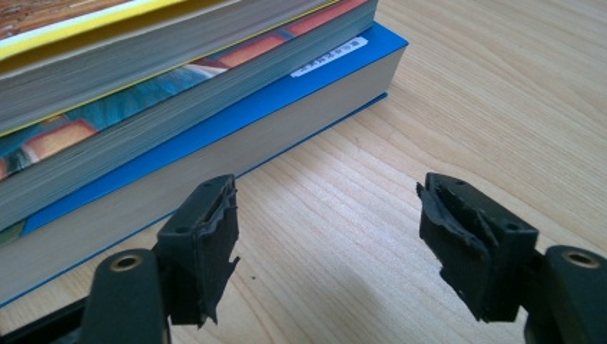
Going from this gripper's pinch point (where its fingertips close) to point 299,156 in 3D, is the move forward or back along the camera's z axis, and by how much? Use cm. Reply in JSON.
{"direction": "forward", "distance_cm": 4.7}

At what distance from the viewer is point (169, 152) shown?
11.5 centimetres

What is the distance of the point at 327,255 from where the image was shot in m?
0.133

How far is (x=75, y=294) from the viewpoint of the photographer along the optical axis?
0.390 feet

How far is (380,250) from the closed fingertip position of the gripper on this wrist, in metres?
0.044

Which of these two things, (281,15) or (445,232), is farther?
(281,15)

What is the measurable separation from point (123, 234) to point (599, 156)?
243 millimetres

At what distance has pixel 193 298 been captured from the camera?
0.223ft

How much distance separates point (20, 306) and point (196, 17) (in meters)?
0.124

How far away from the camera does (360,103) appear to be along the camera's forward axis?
0.565 ft

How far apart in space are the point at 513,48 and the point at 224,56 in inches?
8.27

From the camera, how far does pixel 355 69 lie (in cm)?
14.4

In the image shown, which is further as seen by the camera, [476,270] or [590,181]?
[590,181]

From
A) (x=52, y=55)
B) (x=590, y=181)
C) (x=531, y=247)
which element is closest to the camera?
(x=531, y=247)

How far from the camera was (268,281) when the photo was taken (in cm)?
12.6

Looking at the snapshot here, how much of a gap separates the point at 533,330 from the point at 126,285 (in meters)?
0.081

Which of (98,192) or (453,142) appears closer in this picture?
(98,192)

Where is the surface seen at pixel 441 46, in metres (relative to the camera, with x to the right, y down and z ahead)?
(0.096, -0.087, 0.215)

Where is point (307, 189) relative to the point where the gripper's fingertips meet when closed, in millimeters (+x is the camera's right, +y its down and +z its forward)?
(-7, 2, 37)

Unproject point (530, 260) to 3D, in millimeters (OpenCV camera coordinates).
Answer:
(49, 19, 66)

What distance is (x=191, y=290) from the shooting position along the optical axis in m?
0.067

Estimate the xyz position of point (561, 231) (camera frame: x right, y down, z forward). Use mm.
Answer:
(122, 28, 145)

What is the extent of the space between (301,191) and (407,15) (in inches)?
6.80

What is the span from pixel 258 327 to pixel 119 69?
0.103 m

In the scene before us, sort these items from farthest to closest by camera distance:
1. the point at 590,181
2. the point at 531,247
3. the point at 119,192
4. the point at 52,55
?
the point at 590,181
the point at 119,192
the point at 52,55
the point at 531,247

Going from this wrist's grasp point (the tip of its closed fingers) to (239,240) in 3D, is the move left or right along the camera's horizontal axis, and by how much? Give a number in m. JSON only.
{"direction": "left", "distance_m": 0.036}

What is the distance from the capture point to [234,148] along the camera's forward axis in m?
0.131
